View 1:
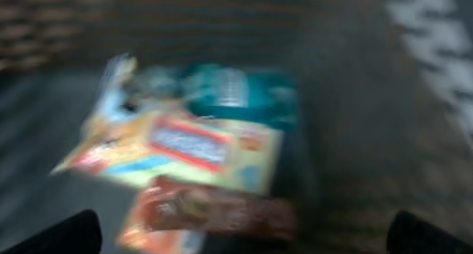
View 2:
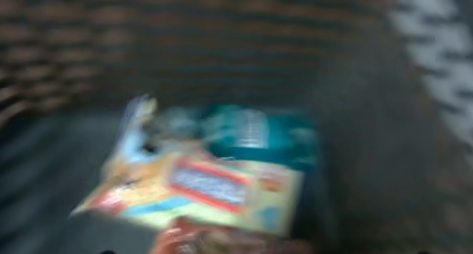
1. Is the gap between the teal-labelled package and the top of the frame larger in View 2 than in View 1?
yes
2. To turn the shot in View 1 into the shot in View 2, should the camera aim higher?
yes
